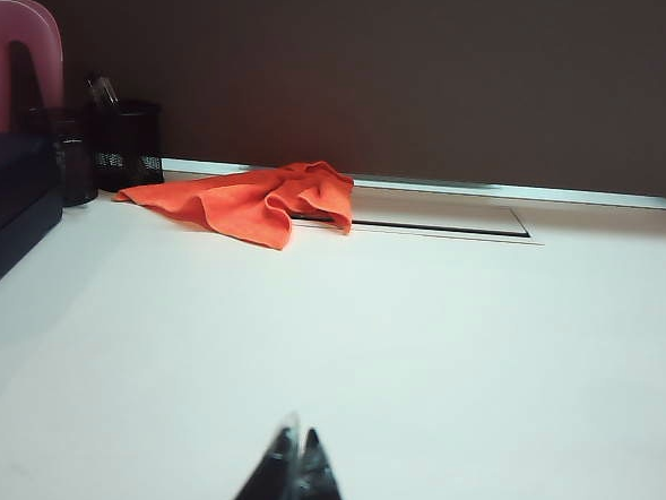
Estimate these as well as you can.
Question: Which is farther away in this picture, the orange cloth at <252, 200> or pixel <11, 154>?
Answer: The orange cloth at <252, 200>, I'd say.

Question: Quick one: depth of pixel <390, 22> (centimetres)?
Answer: Depth: 61.0 cm.

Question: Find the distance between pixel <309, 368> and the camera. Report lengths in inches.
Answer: About 14.6 in from the camera.

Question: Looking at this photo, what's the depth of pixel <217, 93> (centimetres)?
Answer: About 66.4 cm from the camera.

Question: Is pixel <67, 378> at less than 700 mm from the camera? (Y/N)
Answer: Y

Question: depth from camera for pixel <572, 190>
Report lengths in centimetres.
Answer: Estimated at 71.8 cm.

